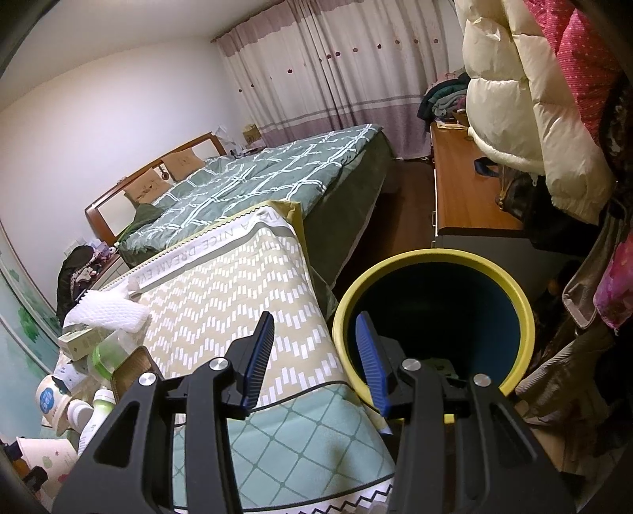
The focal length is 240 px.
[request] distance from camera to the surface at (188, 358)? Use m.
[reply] 0.22
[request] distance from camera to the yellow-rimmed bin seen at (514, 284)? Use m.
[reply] 0.22
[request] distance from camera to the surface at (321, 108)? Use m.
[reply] 2.61
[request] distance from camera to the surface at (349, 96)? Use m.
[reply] 2.38
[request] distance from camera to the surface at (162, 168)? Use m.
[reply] 2.16
